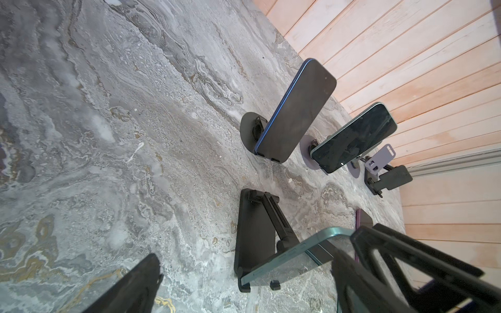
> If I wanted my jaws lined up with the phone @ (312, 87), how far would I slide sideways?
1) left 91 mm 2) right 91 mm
2) right 91 mm
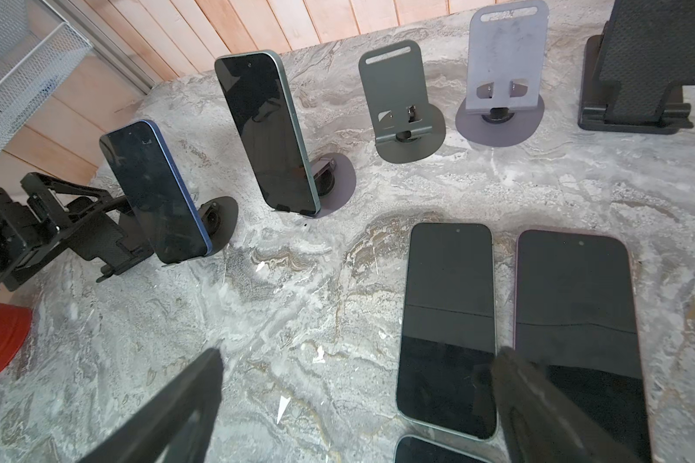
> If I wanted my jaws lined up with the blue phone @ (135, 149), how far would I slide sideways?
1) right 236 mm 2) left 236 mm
2) left 236 mm
